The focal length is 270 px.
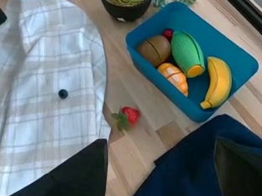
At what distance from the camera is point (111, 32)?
526 millimetres

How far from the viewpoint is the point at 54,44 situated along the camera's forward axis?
48.9 centimetres

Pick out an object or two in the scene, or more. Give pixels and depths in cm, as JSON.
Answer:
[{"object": "dark navy cloth", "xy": [188, 178], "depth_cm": 39.4}]

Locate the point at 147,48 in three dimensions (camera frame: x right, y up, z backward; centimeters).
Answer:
(2.8, 8.2, -45.1)

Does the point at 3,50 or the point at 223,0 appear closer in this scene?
the point at 3,50

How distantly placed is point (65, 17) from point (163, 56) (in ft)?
0.677

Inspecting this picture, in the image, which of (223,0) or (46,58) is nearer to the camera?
(46,58)

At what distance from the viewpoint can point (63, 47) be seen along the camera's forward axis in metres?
0.487

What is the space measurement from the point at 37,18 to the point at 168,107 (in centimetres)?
28.6

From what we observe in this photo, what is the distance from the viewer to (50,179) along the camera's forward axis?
0.071m

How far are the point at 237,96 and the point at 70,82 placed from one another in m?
0.282

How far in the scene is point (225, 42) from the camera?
1.427ft

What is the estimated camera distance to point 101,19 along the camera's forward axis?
541mm

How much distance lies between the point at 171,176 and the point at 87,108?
0.166 metres

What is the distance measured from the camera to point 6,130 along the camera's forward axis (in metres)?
0.430

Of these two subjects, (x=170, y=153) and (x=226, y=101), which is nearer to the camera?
(x=170, y=153)

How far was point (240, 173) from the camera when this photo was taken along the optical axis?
0.082 meters

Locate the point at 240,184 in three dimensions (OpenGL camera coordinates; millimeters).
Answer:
(34, -27, -82)
